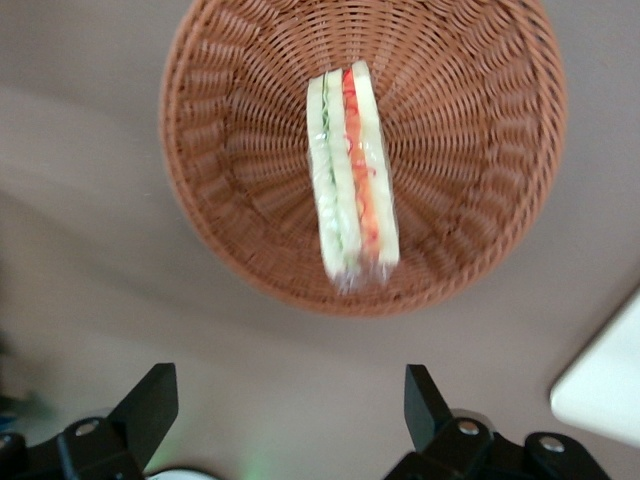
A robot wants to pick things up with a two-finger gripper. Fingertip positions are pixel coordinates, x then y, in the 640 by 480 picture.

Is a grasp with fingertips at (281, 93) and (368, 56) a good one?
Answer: No

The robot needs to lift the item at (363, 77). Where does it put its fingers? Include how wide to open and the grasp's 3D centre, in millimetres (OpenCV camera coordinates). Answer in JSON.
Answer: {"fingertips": [[295, 226], [418, 186]], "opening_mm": 87, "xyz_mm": [22, -26, 261]}

